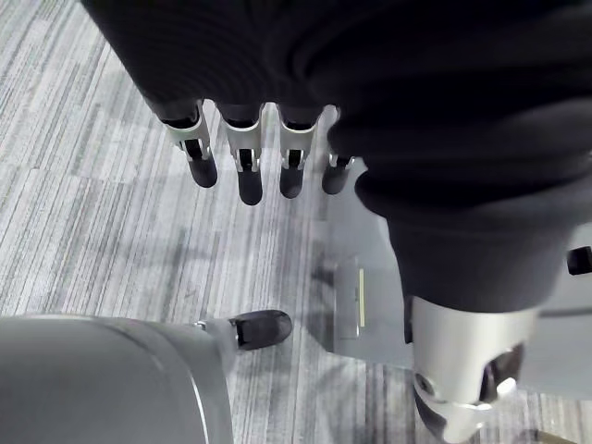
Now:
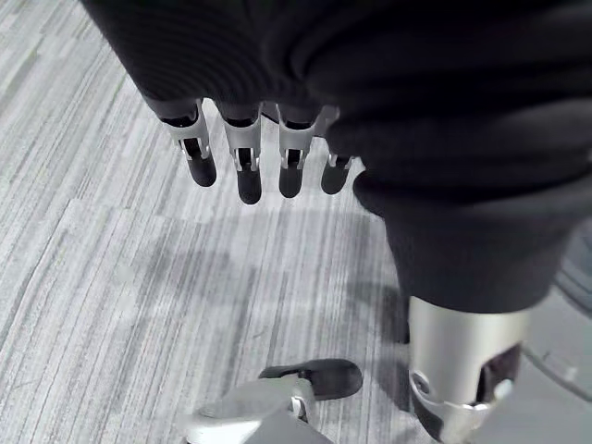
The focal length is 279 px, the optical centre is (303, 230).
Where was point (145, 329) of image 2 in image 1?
[64, 295]
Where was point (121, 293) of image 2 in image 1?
[34, 259]
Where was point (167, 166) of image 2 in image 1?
[82, 121]
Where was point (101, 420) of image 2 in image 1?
hidden
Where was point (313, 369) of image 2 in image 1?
[244, 319]
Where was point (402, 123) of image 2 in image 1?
on the gripper
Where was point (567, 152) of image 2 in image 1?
on the gripper
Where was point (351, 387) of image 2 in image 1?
[280, 333]
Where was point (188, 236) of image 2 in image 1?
[108, 197]
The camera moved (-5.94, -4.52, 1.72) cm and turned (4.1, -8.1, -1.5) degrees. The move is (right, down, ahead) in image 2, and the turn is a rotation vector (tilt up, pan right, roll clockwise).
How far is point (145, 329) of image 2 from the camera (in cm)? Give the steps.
Match in image 1: (64, 295)
Lens distortion: small
Without the rotation = (64, 295) rotated by (-4.1, 8.1, 1.5) degrees = (120, 303)
Disparity in y = 303 - 329 = -26 px
Pixels from centre = 303 - 230 = 73 px
Depth = (focal length * move down - pixels from centre * move ahead) / disparity = (279 * (-4.52) - 73 * 1.72) / (-26) = (-1261.08 - 125.56) / (-26) = -1386.64 / (-26) = 53.3 cm
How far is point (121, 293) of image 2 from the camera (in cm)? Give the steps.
Match in image 1: (34, 259)
Lens distortion: small
Without the rotation = (34, 259) rotated by (-4.1, 8.1, 1.5) degrees = (99, 269)
Disparity in y = 269 - 293 = -24 px
Pixels from centre = 269 - 230 = 39 px
Depth = (focal length * move down - pixels from centre * move ahead) / disparity = (279 * (-4.52) - 39 * 1.72) / (-24) = (-1261.08 - 67.08) / (-24) = -1328.16 / (-24) = 55.3 cm
